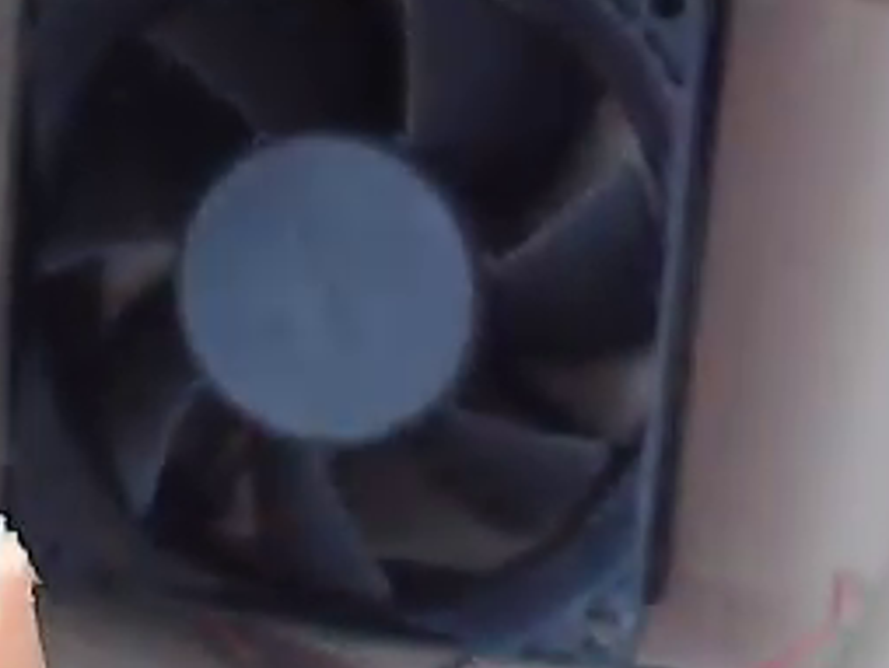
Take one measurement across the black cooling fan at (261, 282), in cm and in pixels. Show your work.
Real span: about 9.3 cm
Opposite edges: (14, 262), (690, 318)
Span in pixels = sqrt((690 - 14)^2 + (318 - 262)^2) = 678 px
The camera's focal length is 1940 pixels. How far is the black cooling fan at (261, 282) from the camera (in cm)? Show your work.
Depth = focal length * real span / span in pixels = 1940 * 9.3 / 678 = 26.6 cm
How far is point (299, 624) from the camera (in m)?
0.266
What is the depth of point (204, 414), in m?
0.269
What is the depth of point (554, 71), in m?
0.253
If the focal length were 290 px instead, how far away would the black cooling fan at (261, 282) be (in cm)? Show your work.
Depth = focal length * real span / span in pixels = 290 * 9.3 / 678 = 4.0 cm
